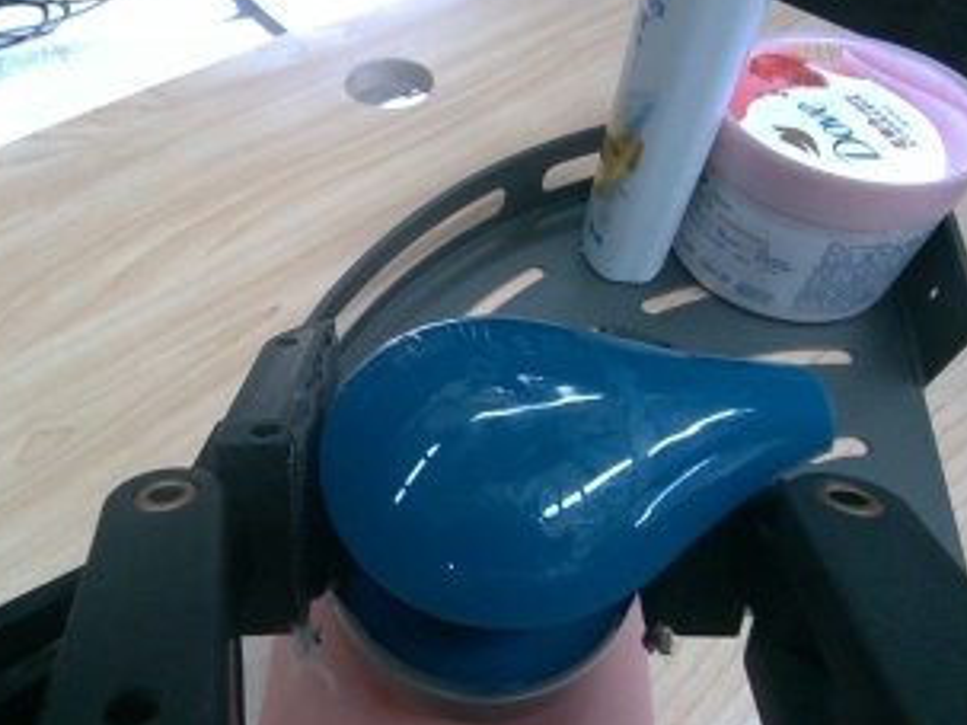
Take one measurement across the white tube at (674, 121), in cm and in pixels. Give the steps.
Real size ~ 3.6 cm
Opposite edges: (616, 99), (714, 136)
Size in pixels = sqrt((714 - 616)**2 + (136 - 99)**2) = 105 px
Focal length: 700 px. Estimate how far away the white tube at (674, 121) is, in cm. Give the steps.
Depth = focal length * real size / size in pixels = 700 * 3.6 / 105 = 24.0 cm
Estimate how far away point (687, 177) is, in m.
0.251
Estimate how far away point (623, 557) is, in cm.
7.1
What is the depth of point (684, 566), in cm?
8.2
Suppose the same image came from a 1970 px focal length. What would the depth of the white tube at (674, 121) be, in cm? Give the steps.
Depth = focal length * real size / size in pixels = 1970 * 3.6 / 105 = 67.5 cm
